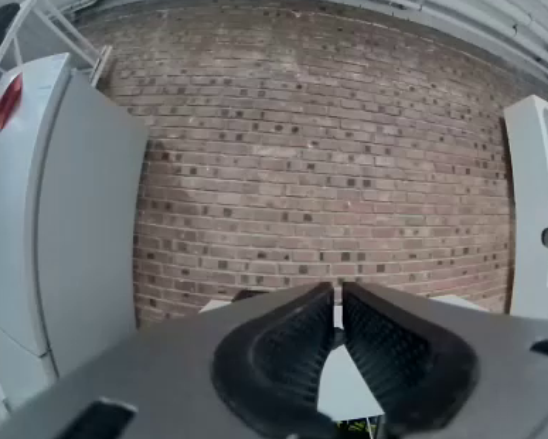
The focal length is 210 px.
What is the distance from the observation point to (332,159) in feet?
3.090

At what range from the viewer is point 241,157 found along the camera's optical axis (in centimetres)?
97.9

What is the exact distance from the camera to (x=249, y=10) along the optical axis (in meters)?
0.948

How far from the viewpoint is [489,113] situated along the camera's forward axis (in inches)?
32.53

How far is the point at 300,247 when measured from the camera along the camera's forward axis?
97.3 centimetres

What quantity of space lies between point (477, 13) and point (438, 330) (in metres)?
1.916

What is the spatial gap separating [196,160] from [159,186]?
0.221 m

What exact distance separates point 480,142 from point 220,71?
1608 millimetres

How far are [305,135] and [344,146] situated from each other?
20.1 centimetres

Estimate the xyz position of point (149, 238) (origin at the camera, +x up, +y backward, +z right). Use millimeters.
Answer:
(-106, -1034, -601)

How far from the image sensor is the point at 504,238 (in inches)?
33.91

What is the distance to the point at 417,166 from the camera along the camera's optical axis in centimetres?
90.2

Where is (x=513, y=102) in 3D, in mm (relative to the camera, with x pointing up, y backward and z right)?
(815, -788, 1762)

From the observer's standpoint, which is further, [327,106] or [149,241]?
[149,241]

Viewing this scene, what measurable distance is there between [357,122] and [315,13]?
0.795 meters

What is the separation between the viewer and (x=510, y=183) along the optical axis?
2.746ft

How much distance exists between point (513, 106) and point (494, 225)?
82.1 cm

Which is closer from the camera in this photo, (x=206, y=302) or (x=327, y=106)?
(x=327, y=106)

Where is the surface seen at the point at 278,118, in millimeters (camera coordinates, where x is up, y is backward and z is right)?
(480, -956, 4)

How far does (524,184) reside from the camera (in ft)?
2.312
